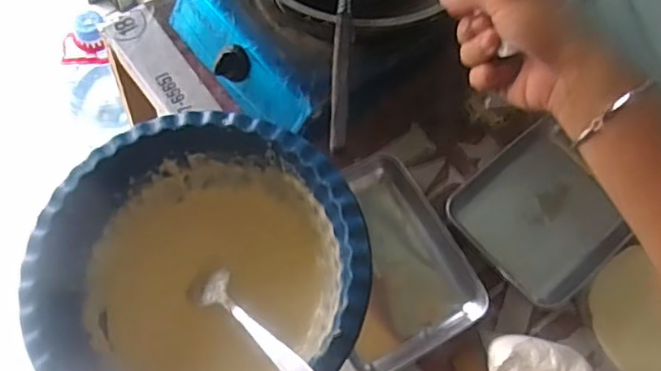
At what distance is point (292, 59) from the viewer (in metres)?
0.863

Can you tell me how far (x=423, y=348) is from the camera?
80.7 cm

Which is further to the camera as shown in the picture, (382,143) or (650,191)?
(382,143)

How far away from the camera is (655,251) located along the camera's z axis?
405 mm

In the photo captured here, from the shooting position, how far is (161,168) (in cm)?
50.2

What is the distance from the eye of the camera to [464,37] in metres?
0.473

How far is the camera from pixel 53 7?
2260 mm

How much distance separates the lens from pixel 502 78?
1.508 ft

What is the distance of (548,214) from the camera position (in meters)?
0.899

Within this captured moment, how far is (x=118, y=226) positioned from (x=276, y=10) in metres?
0.482

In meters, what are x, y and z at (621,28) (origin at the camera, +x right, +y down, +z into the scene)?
(0.390, -0.208, 0.860)

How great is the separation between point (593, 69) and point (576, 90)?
2.0 cm

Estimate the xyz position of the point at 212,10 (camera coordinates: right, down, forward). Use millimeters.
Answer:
(-167, -245, 917)

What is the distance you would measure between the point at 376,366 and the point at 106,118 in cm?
106.5

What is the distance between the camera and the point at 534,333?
32.34 inches

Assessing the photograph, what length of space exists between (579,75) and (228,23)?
611mm

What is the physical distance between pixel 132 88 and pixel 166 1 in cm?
14.7

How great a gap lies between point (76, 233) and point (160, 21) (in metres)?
0.587

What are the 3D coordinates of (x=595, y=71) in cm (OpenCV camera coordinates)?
(16.2, -6.9, 39.3)
